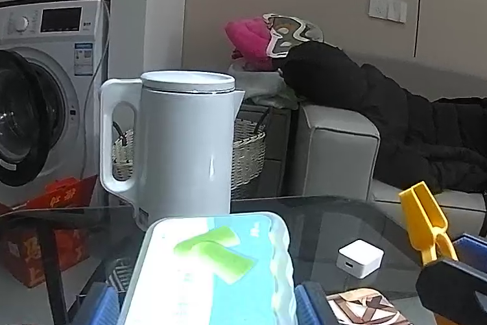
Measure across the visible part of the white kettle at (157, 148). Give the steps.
Actual span ≈ 18.5 cm
Edges: (99, 147), (233, 150)
Apparent span = √((233 - 99)² + (150 - 147)²) = 134 px
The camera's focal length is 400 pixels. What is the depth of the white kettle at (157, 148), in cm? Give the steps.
Distance from the camera = focal length · actual span / apparent span = 400 · 18.5 / 134 = 55.2 cm
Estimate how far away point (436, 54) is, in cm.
147.4
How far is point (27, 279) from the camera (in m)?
0.446
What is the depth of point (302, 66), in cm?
115.1
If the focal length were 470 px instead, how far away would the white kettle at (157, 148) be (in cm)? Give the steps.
Distance from the camera = focal length · actual span / apparent span = 470 · 18.5 / 134 = 64.9 cm
